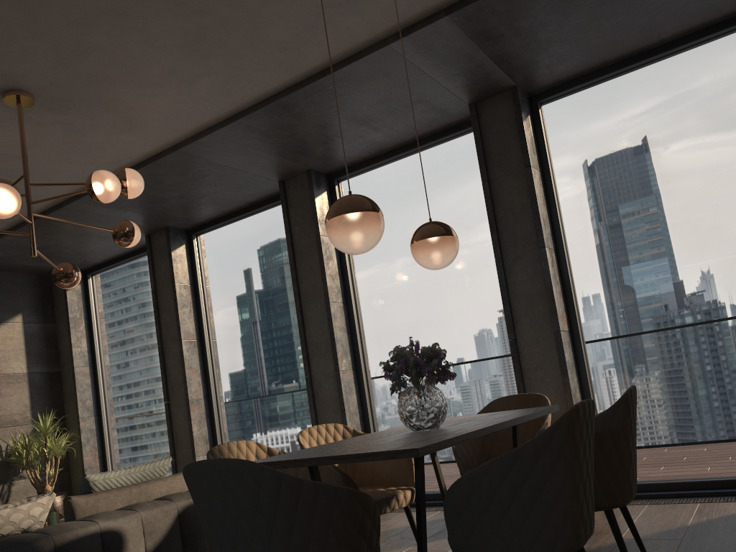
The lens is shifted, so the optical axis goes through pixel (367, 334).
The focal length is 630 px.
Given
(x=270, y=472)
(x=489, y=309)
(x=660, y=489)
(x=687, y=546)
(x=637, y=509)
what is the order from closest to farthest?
1. (x=270, y=472)
2. (x=687, y=546)
3. (x=637, y=509)
4. (x=660, y=489)
5. (x=489, y=309)

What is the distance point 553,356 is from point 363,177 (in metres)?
2.37

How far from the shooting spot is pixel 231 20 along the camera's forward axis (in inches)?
135

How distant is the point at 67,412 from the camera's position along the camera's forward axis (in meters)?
7.65

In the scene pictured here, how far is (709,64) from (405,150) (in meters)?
2.28

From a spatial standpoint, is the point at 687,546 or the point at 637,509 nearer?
the point at 687,546

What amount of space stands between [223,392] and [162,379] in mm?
664

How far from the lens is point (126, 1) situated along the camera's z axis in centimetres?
315

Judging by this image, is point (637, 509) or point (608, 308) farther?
point (608, 308)

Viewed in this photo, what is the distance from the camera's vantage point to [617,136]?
177 inches

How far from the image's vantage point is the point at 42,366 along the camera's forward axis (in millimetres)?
7554

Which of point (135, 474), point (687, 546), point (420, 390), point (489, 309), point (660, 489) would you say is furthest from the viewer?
point (489, 309)

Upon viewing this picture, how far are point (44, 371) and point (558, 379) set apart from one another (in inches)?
239

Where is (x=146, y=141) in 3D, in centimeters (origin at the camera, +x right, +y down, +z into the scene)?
(-165, -143, 472)

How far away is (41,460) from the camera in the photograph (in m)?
7.35

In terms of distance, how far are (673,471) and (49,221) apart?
5664 mm

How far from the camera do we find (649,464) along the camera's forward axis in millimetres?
4362

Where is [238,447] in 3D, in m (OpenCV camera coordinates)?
(-0.60, 0.52, 2.93)

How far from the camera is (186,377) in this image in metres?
6.47

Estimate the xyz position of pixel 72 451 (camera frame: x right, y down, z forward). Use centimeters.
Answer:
(-353, 141, 759)

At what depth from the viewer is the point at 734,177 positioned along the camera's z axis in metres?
4.09

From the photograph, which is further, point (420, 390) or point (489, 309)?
point (489, 309)

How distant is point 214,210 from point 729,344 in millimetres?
4663
